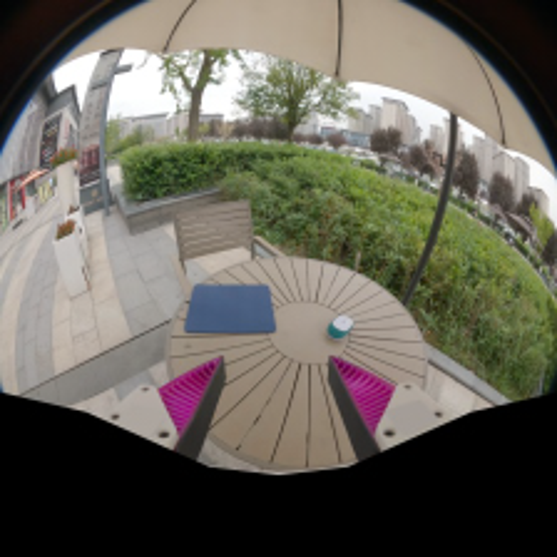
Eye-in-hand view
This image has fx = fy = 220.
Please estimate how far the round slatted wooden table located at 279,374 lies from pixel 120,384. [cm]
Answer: 118.3 centimetres or so.
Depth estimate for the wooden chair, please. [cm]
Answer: Roughly 120.2 centimetres from the viewpoint.
